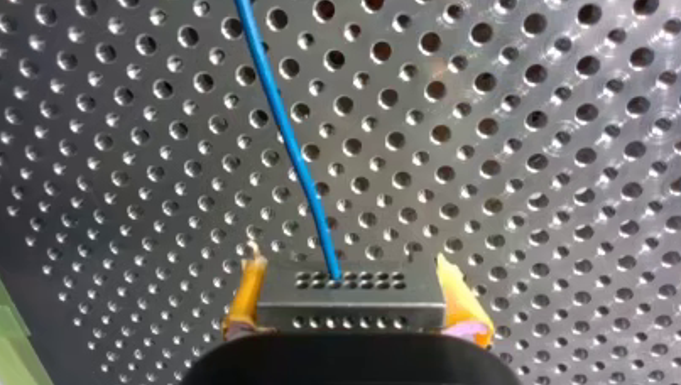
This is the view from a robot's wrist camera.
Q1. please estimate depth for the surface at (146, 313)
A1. 30.4 centimeters or so.

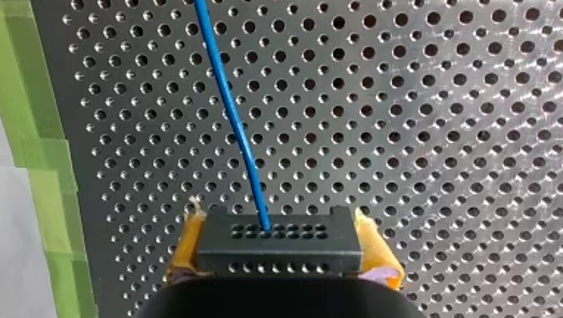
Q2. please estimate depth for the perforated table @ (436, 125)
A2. 31.7 centimeters or so.

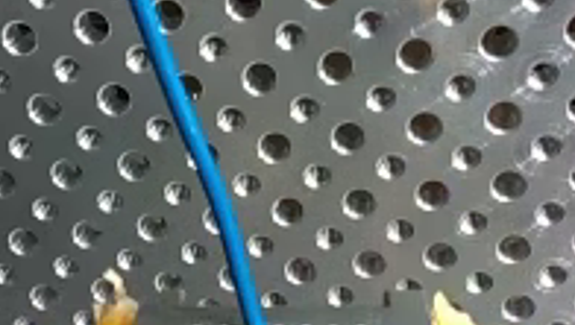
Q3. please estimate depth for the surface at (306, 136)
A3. 23.7 centimeters or so.

